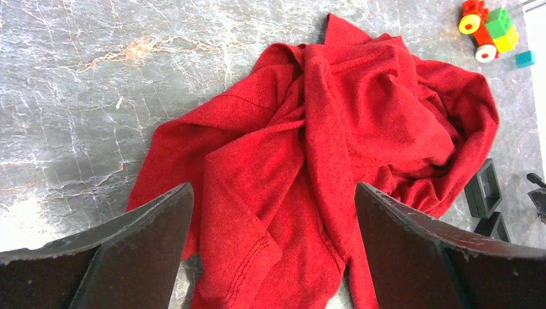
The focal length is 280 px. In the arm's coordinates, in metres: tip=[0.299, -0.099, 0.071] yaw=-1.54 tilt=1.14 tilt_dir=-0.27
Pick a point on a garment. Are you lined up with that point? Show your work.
Garment: pixel (348, 112)
Where the gripper would land if lowered straight down: (239, 192)
Error right in the image ≈ 0.088 m
Error up in the image ≈ 0.065 m
Image right, in the arm's axes = (cos(yaw), sin(yaw)) = (cos(-1.54), sin(-1.54)) = (0.031, -1.000)
Image up, in the arm's axes = (-sin(yaw), cos(yaw)) = (1.000, 0.031)
Move = error right × image right + error up × image up = 0.088 × (0.031, -1.000) + 0.065 × (1.000, 0.031) = (0.068, -0.086) m
Target = tip + move = (0.299, -0.099) + (0.068, -0.086) = (0.367, -0.185) m
Length of the move = √(0.068² + (-0.086)²) = 0.110 m
Lined up (within 0.02 m)? 0.110 ≥ 0.02, so no
